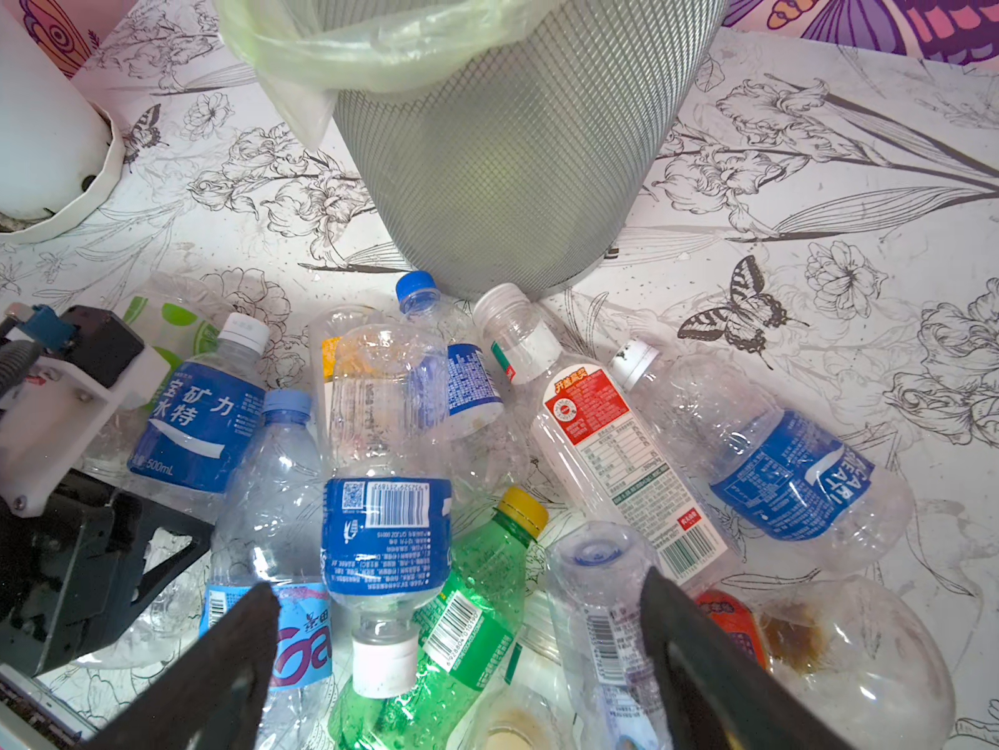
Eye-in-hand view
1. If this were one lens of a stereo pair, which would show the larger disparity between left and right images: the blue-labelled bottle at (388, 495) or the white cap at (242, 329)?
The blue-labelled bottle.
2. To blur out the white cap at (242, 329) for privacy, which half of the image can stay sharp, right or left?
Right.
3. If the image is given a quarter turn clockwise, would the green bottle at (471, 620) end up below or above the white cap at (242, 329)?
Below.
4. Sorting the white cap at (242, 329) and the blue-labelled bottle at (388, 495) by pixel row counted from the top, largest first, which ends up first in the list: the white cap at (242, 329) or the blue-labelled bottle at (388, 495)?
The blue-labelled bottle.
